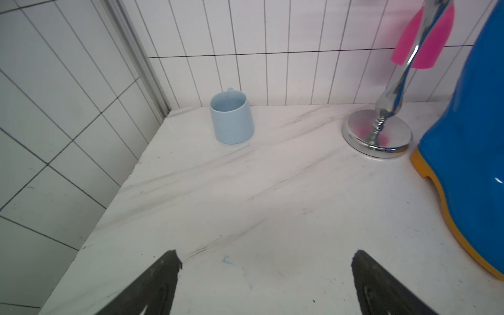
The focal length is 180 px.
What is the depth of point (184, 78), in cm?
51.5
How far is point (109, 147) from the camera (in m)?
0.425
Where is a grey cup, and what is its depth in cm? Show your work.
Location: (231, 130)
Edges: (226, 90), (236, 143)
Span in pixels = √((236 - 226)² + (143 - 90)²) = 54 px
Actual span ≈ 12.7 cm
Distance from the camera = focal length · actual span / span in pixels = 180 · 12.7 / 54 = 42.3 cm
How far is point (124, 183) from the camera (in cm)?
35.8
